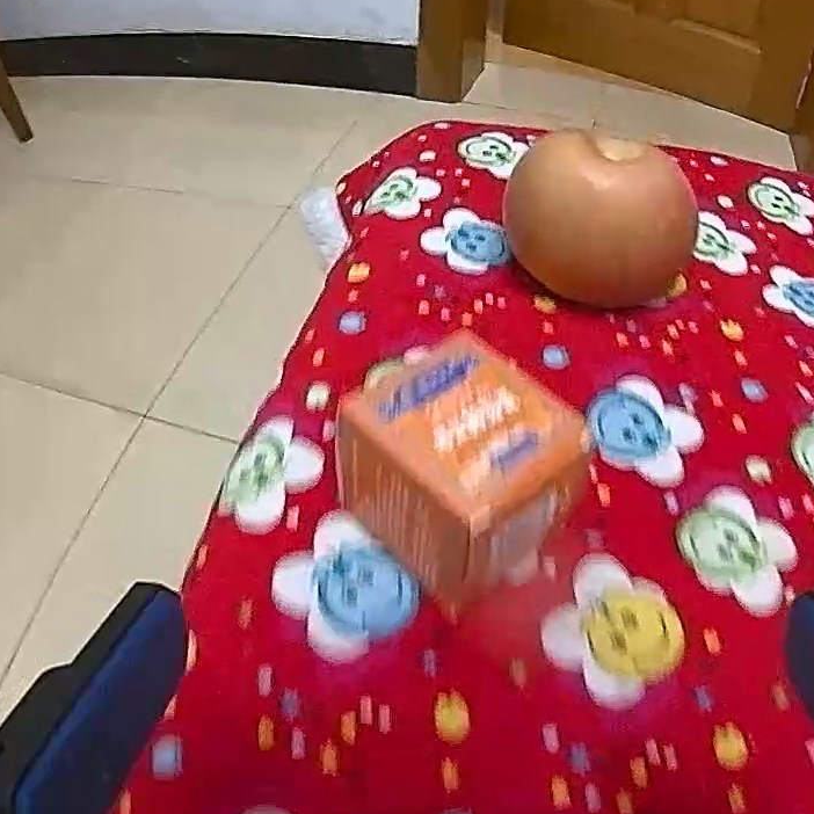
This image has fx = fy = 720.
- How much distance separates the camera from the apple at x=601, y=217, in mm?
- 243 millimeters
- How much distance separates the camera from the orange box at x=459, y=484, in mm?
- 158 millimeters
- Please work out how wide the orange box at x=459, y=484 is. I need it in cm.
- 6.1 centimeters
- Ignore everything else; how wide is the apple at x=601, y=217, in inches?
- 2.9 inches
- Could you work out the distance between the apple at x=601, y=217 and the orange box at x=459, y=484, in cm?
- 12.6 centimeters
